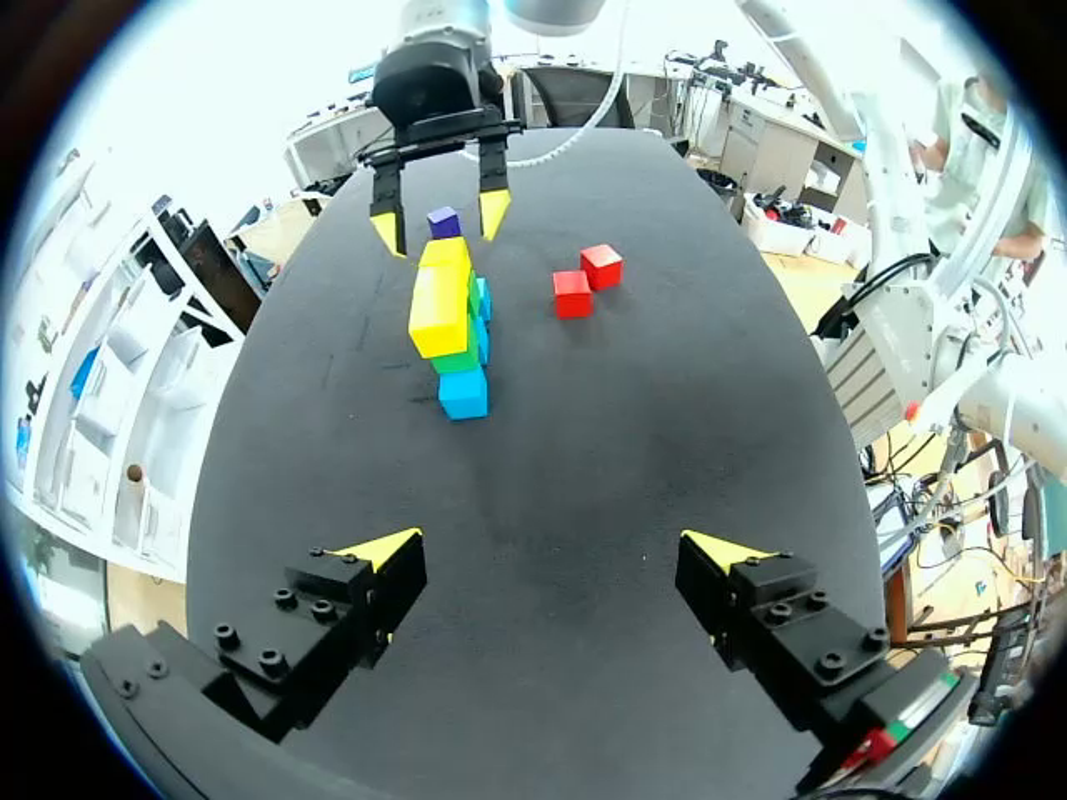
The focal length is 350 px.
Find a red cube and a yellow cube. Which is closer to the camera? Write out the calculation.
Red cube: at (572, 284), depth ≈ 28.9 cm
Yellow cube: at (435, 324), depth ≈ 19.5 cm
Comparison: 19.5 < 28.9
Closer to the camera: yellow cube
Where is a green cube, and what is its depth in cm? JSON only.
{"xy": [457, 362], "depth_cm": 23.2}
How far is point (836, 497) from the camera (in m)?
0.216
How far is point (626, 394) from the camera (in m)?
0.271
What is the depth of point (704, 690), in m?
0.159
